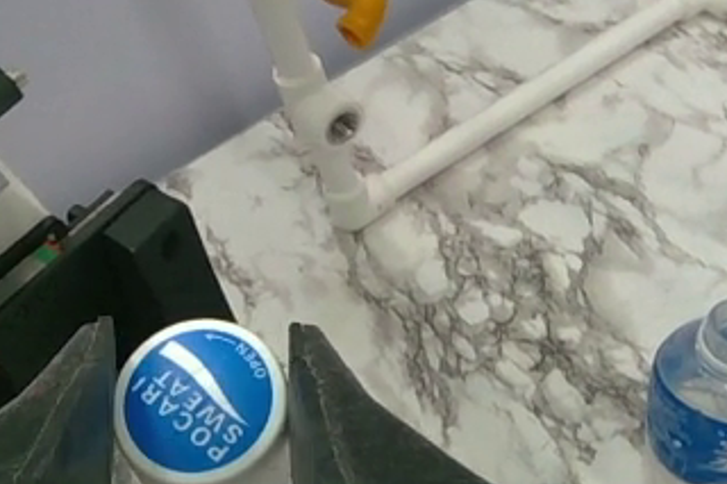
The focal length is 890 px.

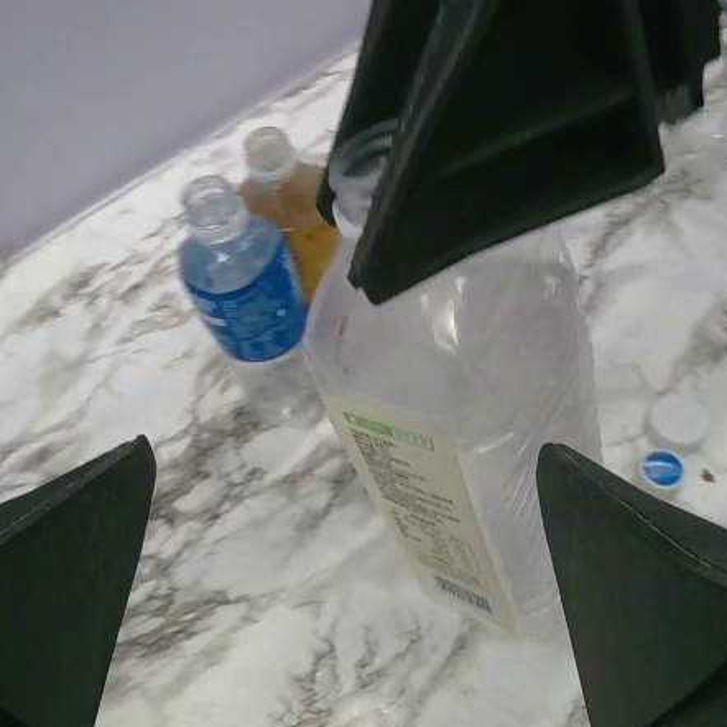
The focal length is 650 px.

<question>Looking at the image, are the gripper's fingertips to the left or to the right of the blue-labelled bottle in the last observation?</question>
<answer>Right.</answer>
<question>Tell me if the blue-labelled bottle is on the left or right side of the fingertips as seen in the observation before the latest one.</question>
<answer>Right.</answer>
